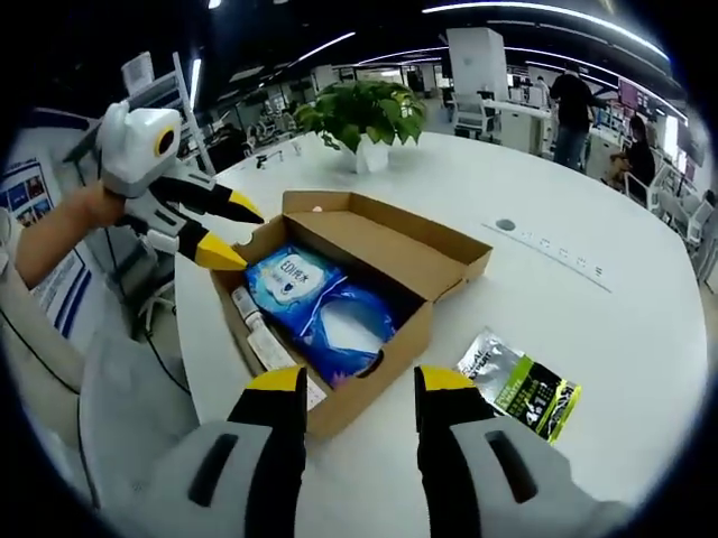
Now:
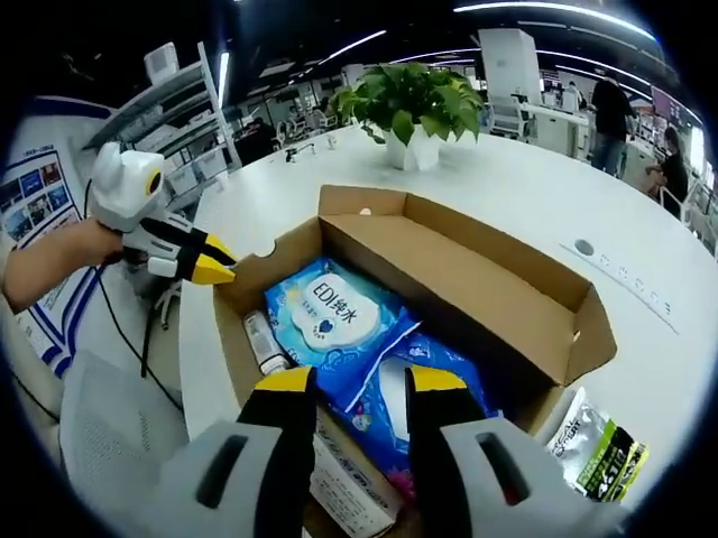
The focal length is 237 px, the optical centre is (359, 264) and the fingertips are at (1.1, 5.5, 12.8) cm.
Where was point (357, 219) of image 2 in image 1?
[311, 215]
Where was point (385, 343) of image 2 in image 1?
[324, 289]
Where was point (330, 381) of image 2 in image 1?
[292, 320]
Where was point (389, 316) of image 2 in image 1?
[329, 275]
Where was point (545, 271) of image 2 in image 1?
[450, 241]
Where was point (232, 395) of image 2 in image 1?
[230, 340]
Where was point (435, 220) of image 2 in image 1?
[370, 211]
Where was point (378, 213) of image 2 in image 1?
[327, 209]
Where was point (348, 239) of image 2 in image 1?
[304, 229]
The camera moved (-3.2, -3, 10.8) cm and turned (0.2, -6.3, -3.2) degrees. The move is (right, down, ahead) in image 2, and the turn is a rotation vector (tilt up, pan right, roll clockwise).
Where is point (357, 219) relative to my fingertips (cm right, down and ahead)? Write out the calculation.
In image 1: (311, 215)
Lens distortion: too large to triangulate
Depth ~ 29.8 cm
Right of the camera = (x - centre x) * depth / focal length = (357 - 359) * 29.8 / 237 = -0.3 cm
Down from the camera = (y - centre y) * depth / focal length = (219 - 264) * 29.8 / 237 = -5.7 cm
Offset = (right, down, depth) - fingertips = (-0.3, -5.7, 29.8) - (1.1, 5.5, 12.8) = (-1.4, -11.2, 17.0) cm
Between the fingers? no
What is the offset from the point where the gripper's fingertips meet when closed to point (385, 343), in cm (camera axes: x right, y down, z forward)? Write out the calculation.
In image 1: (324, 289)
Lens distortion: small
With the camera's turn undone = (324, 289) rotated by (-0.2, 6.3, 3.2) degrees = (349, 288)
Disparity in y = 288 - 343 = -55 px
Pixels from centre = 288 - 264 = 24 px
Depth = (focal length * move down - pixels from centre * move ahead) / disparity = (237 * (-3) - 24 * 10.8) / (-55) = (-711 - 259.2) / (-55) = -970.2 / (-55) = 17.6 cm
Right of the camera ~ 2.0 cm
Down from the camera ~ 6.1 cm
Offset = (right, down, depth) - fingertips = (2.0, 6.1, 17.6) - (1.1, 5.5, 12.8) = (0.9, 0.6, 4.8) cm
Between the fingers? no
